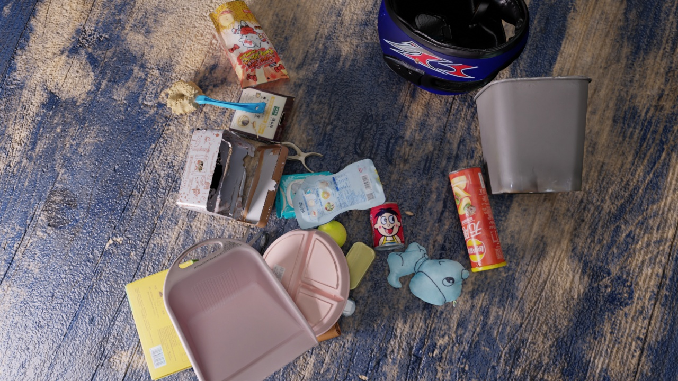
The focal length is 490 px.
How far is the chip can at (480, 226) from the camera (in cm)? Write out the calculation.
Edges: (464, 168), (488, 269)
True size parallel to the image plane ≈ 21.9 cm
Apparent size = √((488 − 464)² + (269 − 168)²) = 104 px
Depth = focal length × true size / apparent size = 490 × 21.9 / 104 = 103.2 cm
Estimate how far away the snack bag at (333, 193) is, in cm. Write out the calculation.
Edges: (293, 207), (379, 178)
True size parallel to the image plane ≈ 19.0 cm
Apparent size = √((379 − 293)² + (207 − 178)²) = 91 px
Depth = focal length × true size / apparent size = 490 × 19.0 / 91 = 102.3 cm
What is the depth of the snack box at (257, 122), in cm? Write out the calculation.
Edges: (238, 101), (288, 117)
True size parallel to the image plane ≈ 11.9 cm
Apparent size = √((288 − 238)² + (117 − 101)²) = 52 px
Depth = focal length × true size / apparent size = 490 × 11.9 / 52 = 112.1 cm
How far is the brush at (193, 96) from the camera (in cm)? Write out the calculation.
Edges: (166, 102), (265, 102)
True size parallel to the image plane ≈ 22.1 cm
Apparent size = 265 − 166 = 99 px
Depth = focal length × true size / apparent size = 490 × 22.1 / 99 = 109.4 cm
